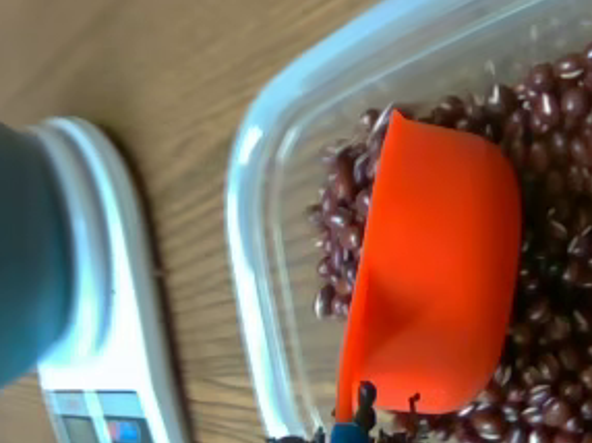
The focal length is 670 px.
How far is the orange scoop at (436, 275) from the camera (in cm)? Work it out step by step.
True span ≈ 5.3 cm
Opposite edges: (414, 395), (463, 132)
Span in pixels = sqrt((463 - 414)^2 + (395 - 132)^2) = 268 px
Depth = focal length * true span / span in pixels = 670 * 5.3 / 268 = 13.2 cm
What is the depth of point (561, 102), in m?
0.147
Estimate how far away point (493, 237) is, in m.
0.126
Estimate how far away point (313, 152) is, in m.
0.170
